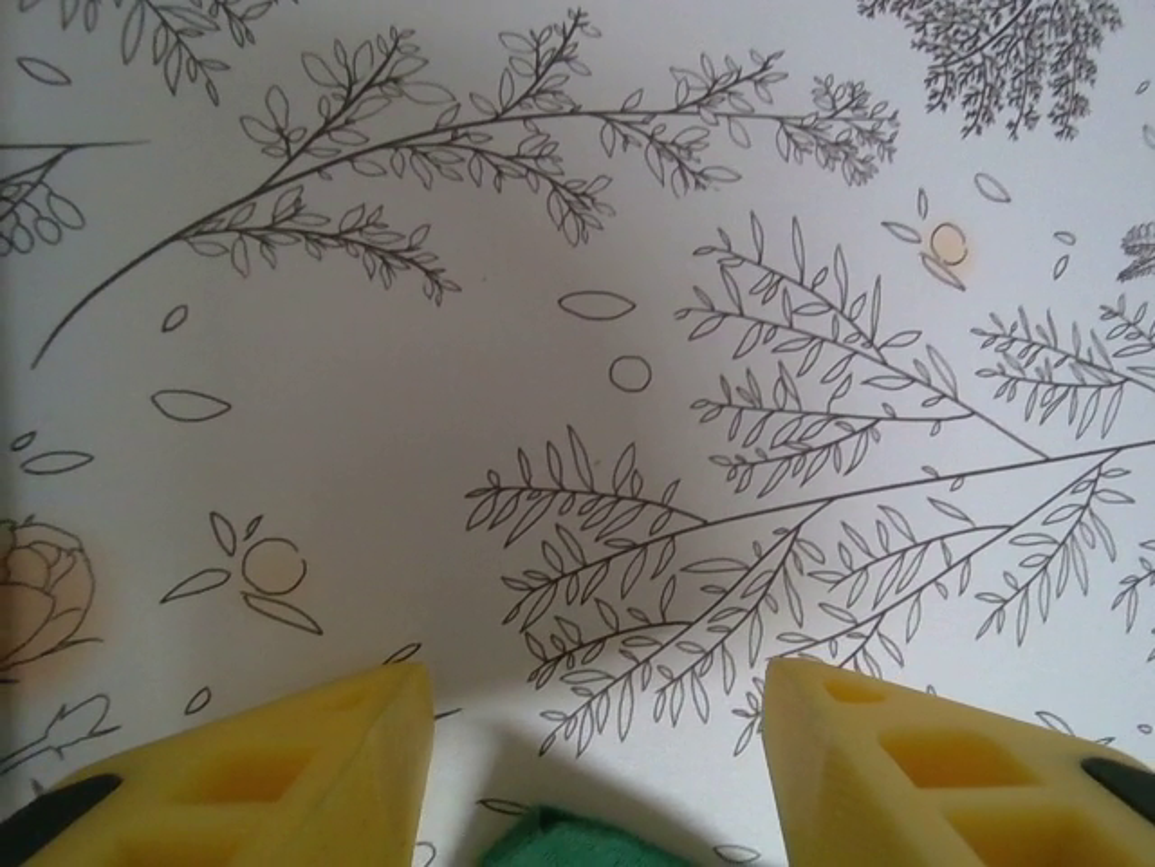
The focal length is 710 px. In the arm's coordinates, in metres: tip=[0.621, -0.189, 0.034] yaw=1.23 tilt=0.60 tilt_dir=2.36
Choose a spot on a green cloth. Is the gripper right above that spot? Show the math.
Green cloth: at (551, 839)
Going straight down, the gripper lands at: (581, 676)
Gap right in the image ≈ -0.005 m
Gap up in the image ≈ -0.023 m
Image right, in the arm's axes = (cos(yaw), sin(yaw)) = (cos(1.23), sin(1.23)) = (0.334, 0.942)
Image up, in the arm's axes = (-sin(yaw), cos(yaw)) = (-0.942, 0.334)
Move = gap right × image right + gap up × image up = -0.005 × (0.334, 0.942) + (-0.023) × (-0.942, 0.334) = (0.020, -0.012) m
Target = tip + move = (0.621, -0.189) + (0.020, -0.012) = (0.641, -0.201) m
Distance to move = √(0.020² + (-0.012)²) = 0.023 m
Lined up (within 0.02 m)? 0.023 ≥ 0.02, so no
